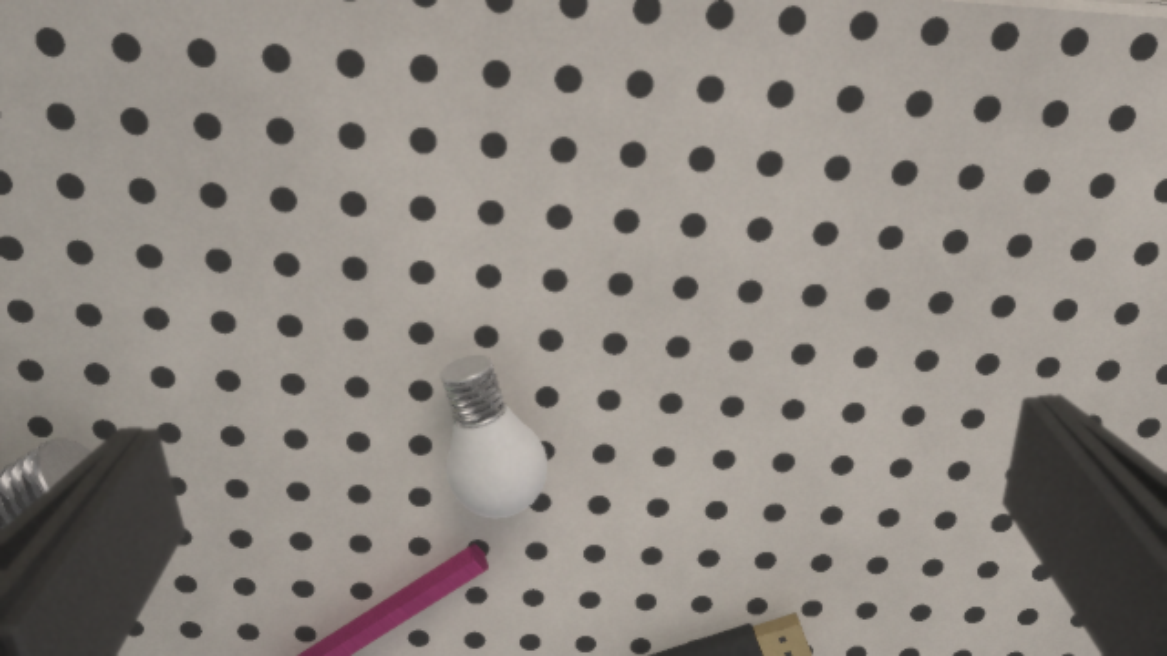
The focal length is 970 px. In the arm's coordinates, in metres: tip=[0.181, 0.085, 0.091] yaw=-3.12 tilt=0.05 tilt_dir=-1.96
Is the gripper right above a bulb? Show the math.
Bulb: pixel (489, 443)
Going straight down, the gripper lands at: (571, 195)
Offset right in the picture ≈ -0.020 m
Offset up in the picture ≈ -0.049 m
Picture right, in the arm's axes = (cos(yaw), sin(yaw)) = (cos(-3.12), sin(-3.12)) = (-1.000, -0.022)
Picture up, in the arm's axes = (-sin(yaw), cos(yaw)) = (0.022, -1.000)
Move = offset right × picture right + offset up × picture up = -0.020 × (-1.000, -0.022) + (-0.049) × (0.022, -1.000) = (0.019, 0.049) m
Target = tip + move = (0.181, 0.085) + (0.019, 0.049) = (0.200, 0.134) m
Distance to move = √(0.019² + 0.049²) = 0.053 m
Lined up (within 0.02 m)? 0.053 ≥ 0.02, so no
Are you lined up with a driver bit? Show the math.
Driver bit: pixel (403, 604)
Going straight down, the gripper lands at: (571, 195)
Offset right in the picture ≈ -0.046 m
Offset up in the picture ≈ -0.100 m
Picture right, in the arm's axes = (cos(yaw), sin(yaw)) = (cos(-3.12), sin(-3.12)) = (-1.000, -0.022)
Picture up, in the arm's axes = (-sin(yaw), cos(yaw)) = (0.022, -1.000)
Move = offset right × picture right + offset up × picture up = -0.046 × (-1.000, -0.022) + (-0.100) × (0.022, -1.000) = (0.044, 0.101) m
Target = tip + move = (0.181, 0.085) + (0.044, 0.101) = (0.225, 0.186) m
Distance to move = √(0.044² + 0.101²) = 0.110 m
Lined up (within 0.02 m)? 0.110 ≥ 0.02, so no
